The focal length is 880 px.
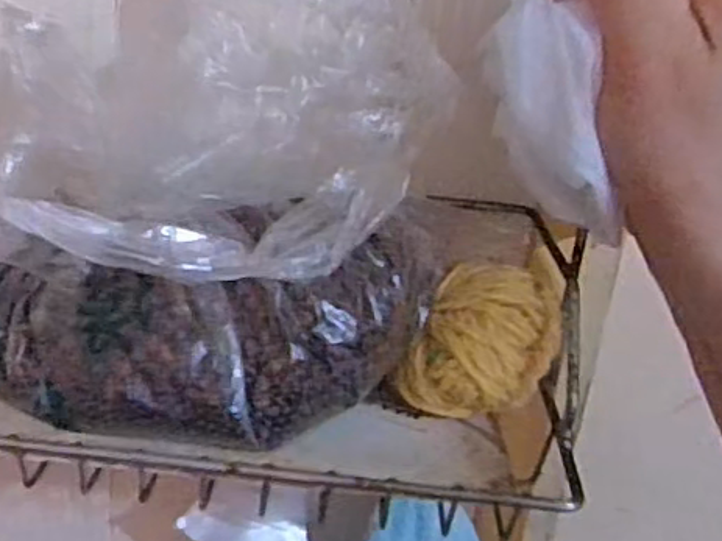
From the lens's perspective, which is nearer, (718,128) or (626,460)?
(718,128)

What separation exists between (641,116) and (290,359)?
4.97 inches

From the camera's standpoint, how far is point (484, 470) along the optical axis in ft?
0.936

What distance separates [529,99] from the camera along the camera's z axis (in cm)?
28.1

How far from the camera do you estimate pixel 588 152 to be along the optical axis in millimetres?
274

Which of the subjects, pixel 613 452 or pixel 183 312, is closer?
pixel 183 312

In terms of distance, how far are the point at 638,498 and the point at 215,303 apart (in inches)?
18.04

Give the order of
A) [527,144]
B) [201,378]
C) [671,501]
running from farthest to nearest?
[671,501], [527,144], [201,378]

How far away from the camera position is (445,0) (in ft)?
1.170

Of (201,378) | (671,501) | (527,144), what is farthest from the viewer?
(671,501)

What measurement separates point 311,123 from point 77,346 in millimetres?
103

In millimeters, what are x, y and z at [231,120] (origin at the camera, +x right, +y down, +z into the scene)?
(-43, -49, 287)

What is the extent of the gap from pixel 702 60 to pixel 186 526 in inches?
10.99

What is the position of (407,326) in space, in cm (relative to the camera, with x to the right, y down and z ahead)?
(1.5, 1.9, 29.8)

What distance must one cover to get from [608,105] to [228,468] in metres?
0.157

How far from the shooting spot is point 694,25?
0.836ft

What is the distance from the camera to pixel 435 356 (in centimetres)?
30.2

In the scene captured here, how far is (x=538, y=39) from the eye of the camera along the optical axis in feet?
0.903

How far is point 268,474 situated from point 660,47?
0.166 m

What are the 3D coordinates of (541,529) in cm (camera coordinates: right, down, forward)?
(10.8, 15.7, 53.2)

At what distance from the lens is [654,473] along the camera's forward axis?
2.029 feet

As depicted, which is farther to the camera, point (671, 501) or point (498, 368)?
point (671, 501)

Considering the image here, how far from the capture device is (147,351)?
0.263 m
